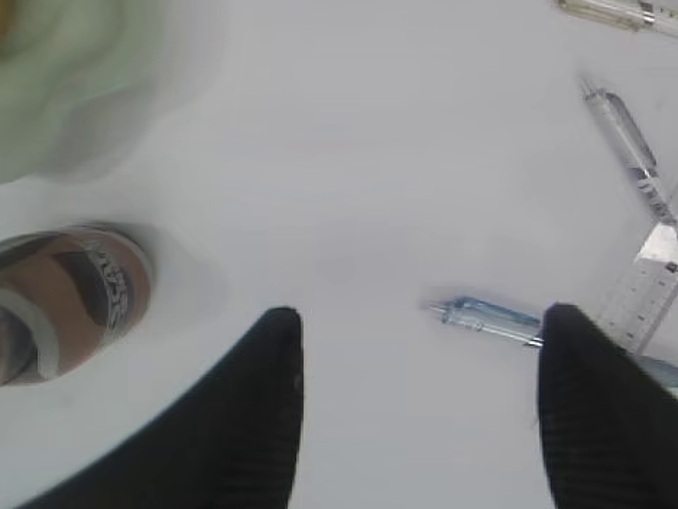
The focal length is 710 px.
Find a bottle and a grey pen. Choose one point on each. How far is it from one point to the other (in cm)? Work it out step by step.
Bottle: at (41, 301), depth ≈ 24.4 cm
Grey pen: at (606, 106), depth ≈ 35.4 cm
Difference in the image plane ≈ 23.6 cm
Depth difference = 35.4 - 24.4 = 11.0 cm
Distance = √(difference in the image plane² + depth difference²) = √(23.6² + 11.0²) = 26.0 cm
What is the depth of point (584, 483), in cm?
9.5
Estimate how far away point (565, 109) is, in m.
0.361
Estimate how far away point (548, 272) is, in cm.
36.0
